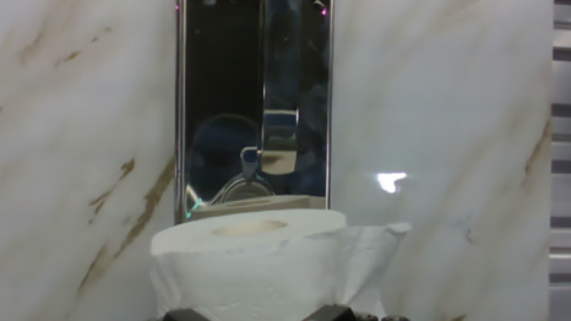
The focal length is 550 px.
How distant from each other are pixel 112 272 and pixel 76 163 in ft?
0.233

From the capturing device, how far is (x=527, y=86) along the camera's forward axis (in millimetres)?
391

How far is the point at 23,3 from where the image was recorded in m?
0.333

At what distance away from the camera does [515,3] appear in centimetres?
39.0

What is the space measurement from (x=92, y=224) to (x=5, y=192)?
0.054 m

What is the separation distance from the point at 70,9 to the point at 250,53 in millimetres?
113

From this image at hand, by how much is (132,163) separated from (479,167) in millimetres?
232

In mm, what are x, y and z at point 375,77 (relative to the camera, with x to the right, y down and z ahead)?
(60, -55, 372)

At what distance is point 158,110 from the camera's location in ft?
1.136

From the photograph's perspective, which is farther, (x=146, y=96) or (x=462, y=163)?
(x=462, y=163)

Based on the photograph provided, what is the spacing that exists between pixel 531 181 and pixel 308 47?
0.182 metres

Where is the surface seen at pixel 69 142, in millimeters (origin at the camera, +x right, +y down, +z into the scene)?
(-133, -11, 337)

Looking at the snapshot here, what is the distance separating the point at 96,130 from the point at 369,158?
0.177 meters

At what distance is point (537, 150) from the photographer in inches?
15.40

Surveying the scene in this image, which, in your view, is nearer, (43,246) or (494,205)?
(43,246)

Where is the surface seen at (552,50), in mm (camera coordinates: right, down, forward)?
(186, -77, 395)

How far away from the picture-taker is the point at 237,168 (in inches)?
13.75

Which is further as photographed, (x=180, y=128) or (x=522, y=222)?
(x=522, y=222)

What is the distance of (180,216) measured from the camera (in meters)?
0.346

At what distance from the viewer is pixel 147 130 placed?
0.345m

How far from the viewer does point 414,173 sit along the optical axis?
0.376 m
